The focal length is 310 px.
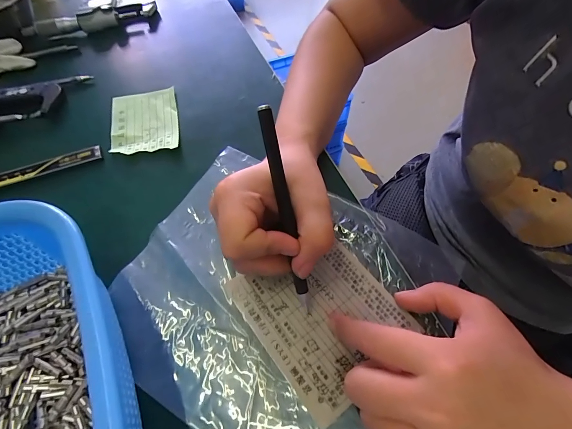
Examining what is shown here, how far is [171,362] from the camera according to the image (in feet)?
0.678

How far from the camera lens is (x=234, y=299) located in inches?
8.85

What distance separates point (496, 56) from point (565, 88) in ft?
0.156

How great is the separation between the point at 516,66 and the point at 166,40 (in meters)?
0.377

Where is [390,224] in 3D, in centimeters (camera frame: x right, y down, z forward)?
(8.3, 0.8, 25.2)

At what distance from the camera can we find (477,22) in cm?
21.0

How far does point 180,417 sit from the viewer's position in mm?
191

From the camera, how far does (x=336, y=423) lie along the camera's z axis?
0.612 feet

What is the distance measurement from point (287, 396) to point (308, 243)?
0.096 meters

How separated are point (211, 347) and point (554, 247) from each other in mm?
244

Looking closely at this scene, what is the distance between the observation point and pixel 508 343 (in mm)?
168

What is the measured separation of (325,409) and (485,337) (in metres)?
0.099

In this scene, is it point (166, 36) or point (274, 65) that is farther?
point (274, 65)

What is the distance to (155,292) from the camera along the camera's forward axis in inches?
9.04

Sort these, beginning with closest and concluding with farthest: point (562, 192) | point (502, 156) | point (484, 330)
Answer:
1. point (484, 330)
2. point (562, 192)
3. point (502, 156)

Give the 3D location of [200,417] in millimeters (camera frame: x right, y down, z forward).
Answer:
(-51, 122, 190)

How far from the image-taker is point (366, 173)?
1147 mm

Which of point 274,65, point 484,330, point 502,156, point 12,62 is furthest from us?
point 274,65

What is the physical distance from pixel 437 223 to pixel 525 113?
0.166 metres

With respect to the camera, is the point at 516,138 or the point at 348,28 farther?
the point at 348,28

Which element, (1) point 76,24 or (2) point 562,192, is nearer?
(2) point 562,192

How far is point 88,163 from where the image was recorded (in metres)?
0.290

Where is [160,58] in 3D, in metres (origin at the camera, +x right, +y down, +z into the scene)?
(-0.152, -0.187, 0.380)
